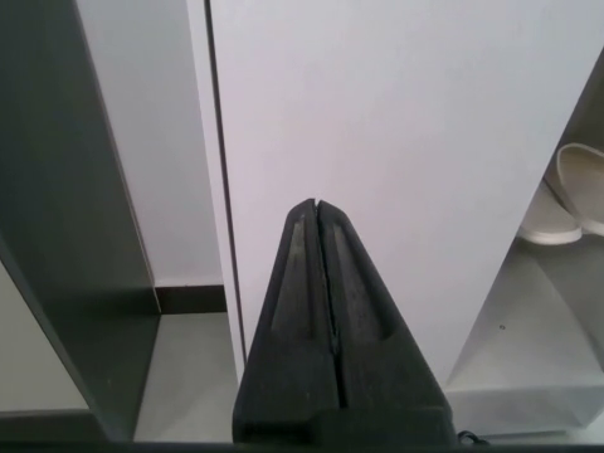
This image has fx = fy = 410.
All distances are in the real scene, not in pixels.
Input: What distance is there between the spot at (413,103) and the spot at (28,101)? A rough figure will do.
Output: Estimated: 34 centimetres.
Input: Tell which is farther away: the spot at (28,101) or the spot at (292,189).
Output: The spot at (28,101).
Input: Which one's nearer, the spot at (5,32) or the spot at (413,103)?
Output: the spot at (413,103)
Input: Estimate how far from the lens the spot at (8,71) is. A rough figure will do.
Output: It's 34 centimetres away.
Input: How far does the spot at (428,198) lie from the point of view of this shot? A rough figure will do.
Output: 33 centimetres from the camera.
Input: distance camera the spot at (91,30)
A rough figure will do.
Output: It's about 49 centimetres away.
